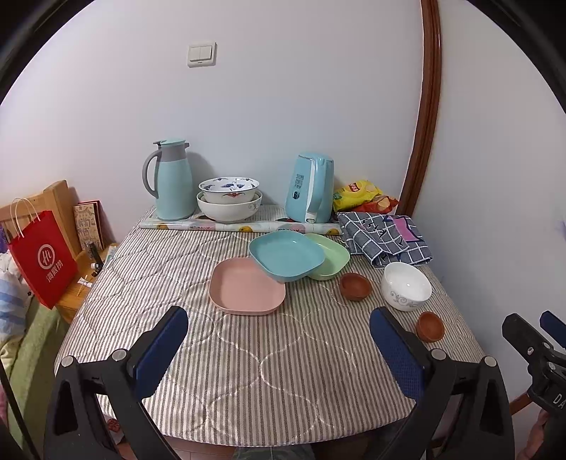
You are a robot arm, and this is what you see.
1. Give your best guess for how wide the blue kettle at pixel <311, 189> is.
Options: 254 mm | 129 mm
129 mm
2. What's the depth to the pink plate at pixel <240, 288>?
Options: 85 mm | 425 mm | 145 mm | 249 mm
425 mm
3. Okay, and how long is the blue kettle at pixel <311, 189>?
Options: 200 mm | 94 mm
200 mm
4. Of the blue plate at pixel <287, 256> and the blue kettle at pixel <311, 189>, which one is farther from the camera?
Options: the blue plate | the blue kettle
the blue kettle
